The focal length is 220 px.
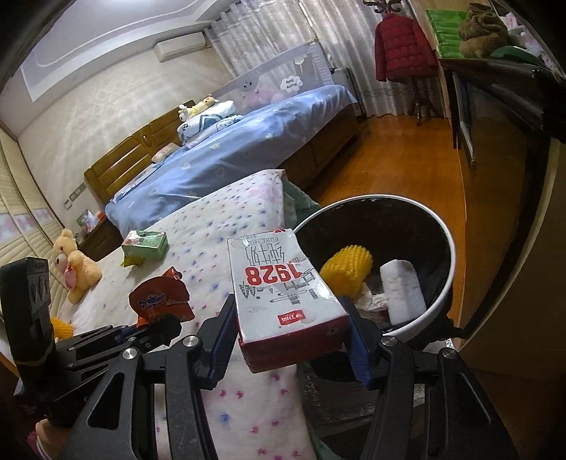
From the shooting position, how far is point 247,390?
14.1cm

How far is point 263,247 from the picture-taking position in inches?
5.32

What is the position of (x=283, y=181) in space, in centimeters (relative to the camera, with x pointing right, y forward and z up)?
(-0.5, 47.4, 13.7)

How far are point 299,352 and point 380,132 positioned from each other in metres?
1.98

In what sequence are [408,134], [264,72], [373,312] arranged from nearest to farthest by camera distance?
1. [373,312]
2. [408,134]
3. [264,72]

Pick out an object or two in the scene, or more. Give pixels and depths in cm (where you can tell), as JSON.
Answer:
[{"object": "teddy bear", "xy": [76, 269]}, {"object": "yellow spiky ball", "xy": [348, 269], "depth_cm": 24.7}, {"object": "red-and-white milk carton", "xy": [283, 294], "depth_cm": 10.3}, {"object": "white roll", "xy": [402, 287], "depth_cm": 22.6}]

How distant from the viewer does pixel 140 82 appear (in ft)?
5.59

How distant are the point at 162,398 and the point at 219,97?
278.0cm

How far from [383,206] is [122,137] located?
2.79m

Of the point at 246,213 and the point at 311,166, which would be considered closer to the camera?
the point at 246,213

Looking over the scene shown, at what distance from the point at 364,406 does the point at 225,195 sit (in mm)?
474

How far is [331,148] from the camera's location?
1.32 m

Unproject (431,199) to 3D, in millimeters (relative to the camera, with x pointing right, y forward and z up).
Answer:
(687, 853, 207)

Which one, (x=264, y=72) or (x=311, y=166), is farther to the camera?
(x=264, y=72)

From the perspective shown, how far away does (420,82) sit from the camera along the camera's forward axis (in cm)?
136.8

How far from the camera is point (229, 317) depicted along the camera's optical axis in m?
0.09

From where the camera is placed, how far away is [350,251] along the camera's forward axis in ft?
0.91

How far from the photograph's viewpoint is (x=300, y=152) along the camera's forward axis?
1.10 metres
